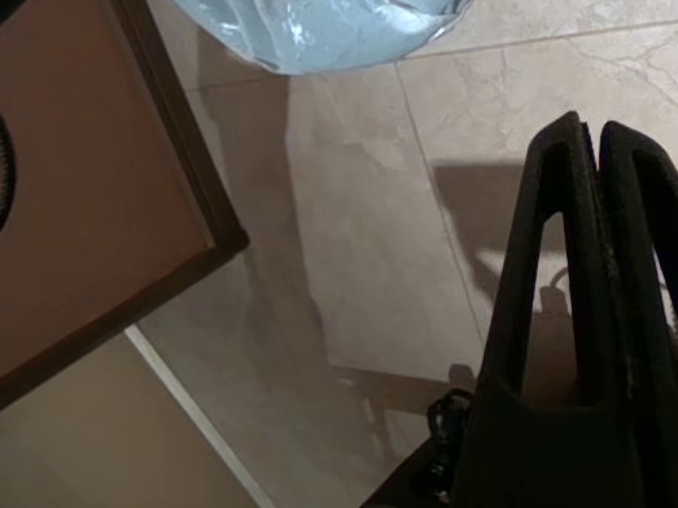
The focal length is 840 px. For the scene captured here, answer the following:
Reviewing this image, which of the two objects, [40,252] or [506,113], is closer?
[506,113]

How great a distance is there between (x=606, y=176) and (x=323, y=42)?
313mm

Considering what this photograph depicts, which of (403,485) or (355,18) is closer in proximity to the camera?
(355,18)

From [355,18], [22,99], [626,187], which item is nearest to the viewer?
[626,187]

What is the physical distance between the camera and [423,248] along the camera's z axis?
837 mm

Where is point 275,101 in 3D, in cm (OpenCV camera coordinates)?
(-6.2, -15.4, 87.2)

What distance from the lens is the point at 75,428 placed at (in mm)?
1239

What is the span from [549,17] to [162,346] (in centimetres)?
82.9

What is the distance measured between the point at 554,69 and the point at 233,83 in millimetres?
380

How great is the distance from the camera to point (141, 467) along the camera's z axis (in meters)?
1.304

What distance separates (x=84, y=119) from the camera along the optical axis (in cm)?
89.7

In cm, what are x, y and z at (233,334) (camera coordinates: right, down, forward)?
(-12.7, 10.1, 114.0)

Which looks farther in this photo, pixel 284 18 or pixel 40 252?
pixel 40 252

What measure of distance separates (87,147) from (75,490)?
0.553m

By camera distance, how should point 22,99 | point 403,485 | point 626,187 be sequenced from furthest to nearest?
point 22,99
point 403,485
point 626,187

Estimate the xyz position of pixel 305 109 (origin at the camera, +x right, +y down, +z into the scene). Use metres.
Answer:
(-0.032, -0.143, 0.849)

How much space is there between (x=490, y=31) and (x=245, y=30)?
26.4 cm

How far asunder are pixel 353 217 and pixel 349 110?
122 millimetres

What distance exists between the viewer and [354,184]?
85.5cm

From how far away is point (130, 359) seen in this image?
4.187ft

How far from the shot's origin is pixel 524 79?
659 millimetres

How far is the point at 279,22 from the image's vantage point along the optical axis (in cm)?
42.4

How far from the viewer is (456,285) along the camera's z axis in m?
0.832
